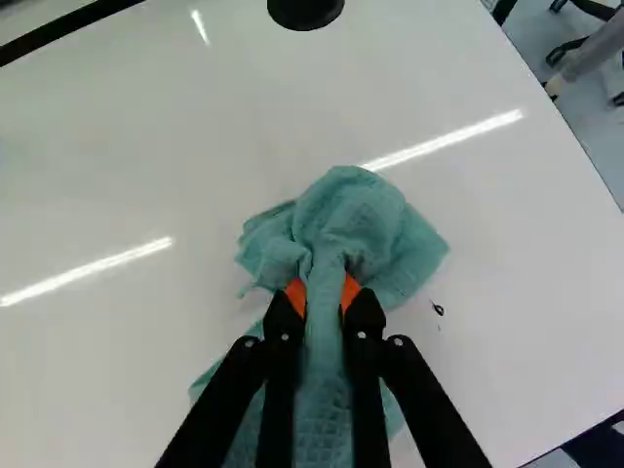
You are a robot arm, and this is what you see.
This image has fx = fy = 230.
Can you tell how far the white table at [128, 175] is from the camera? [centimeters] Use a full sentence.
The white table at [128, 175] has a depth from the camera of 23.1 centimeters.
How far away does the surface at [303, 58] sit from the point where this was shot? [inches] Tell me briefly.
The surface at [303, 58] is at a depth of 9.9 inches.
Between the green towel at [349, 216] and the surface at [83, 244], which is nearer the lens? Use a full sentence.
Of the surface at [83, 244] and the green towel at [349, 216], the one in front from the camera's view is the green towel at [349, 216].
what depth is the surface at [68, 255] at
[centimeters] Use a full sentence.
The estimated depth of the surface at [68, 255] from the camera is 21.7 centimeters.
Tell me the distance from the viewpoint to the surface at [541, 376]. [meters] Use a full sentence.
The distance from the camera to the surface at [541, 376] is 0.189 meters.
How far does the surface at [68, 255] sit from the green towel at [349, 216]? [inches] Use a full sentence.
The surface at [68, 255] lies at a distance from the green towel at [349, 216] of about 10.7 inches.
